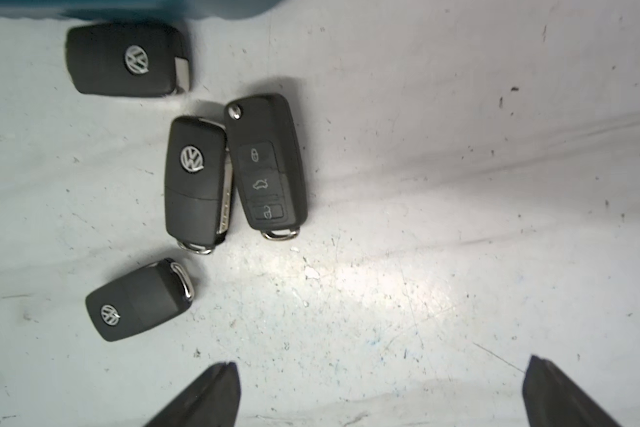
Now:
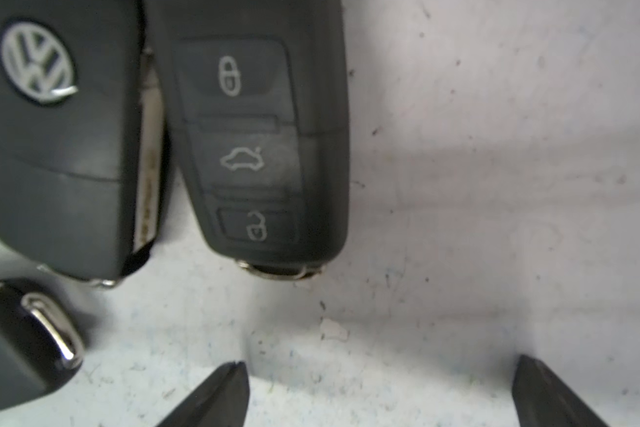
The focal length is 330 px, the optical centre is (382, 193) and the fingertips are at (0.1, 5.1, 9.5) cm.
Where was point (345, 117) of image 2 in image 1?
[300, 165]
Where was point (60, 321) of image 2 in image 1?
[185, 277]
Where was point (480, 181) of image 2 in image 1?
[365, 187]
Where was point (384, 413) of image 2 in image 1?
[344, 324]
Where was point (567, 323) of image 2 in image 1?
[424, 255]
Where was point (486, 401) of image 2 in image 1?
[396, 310]
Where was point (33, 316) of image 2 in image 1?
[174, 272]
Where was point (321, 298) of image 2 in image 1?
[303, 255]
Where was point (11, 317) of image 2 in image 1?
[166, 272]
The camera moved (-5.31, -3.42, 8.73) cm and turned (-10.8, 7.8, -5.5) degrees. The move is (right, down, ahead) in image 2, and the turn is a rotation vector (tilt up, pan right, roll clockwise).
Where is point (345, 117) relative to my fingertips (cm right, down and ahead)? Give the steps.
In image 1: (300, 165)
Lens distortion: small
Without the rotation = (300, 165) rotated by (10.8, -7.8, 5.5) degrees = (253, 87)
Parallax in x = 253 − 345 = -92 px
Pixels from centre = 253 − 382 = -129 px
Depth = (focal length × move right − pixels from centre × move ahead) / parallax = (330 × (-5.31) − (-129) × 8.73) / (-92) = (-1752.3 − (-1126.17)) / (-92) = -626.13 / (-92) = 6.8 cm
Right of the camera ≈ -0.7 cm
Down from the camera ≈ -1.4 cm
Offset = (right, down, depth) − fingertips = (-0.7, -1.4, 6.8) − (0.1, 5.1, 9.5) = (-0.8, -6.5, -2.7) cm
Would the fingertips close on that exact spot? no
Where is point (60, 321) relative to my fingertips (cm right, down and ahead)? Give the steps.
In image 1: (185, 277)
Lens distortion: small
Without the rotation = (185, 277) rotated by (10.8, -7.8, 5.5) degrees = (120, 195)
Parallax in y = 195 − 321 = -126 px
Pixels from centre = 195 − 193 = 2 px
Depth = (focal length × move down − pixels from centre × move ahead) / parallax = (330 × (-3.42) − 2 × 8.73) / (-126) = (-1128.6 − 17.46) / (-126) = -1146.06 / (-126) = 9.1 cm
Right of the camera ≈ -8.9 cm
Down from the camera ≈ 3.3 cm
Offset = (right, down, depth) − fingertips = (-8.9, 3.3, 9.1) − (0.1, 5.1, 9.5) = (-9.0, -1.8, -0.4) cm
Would the fingertips close on that exact spot? no
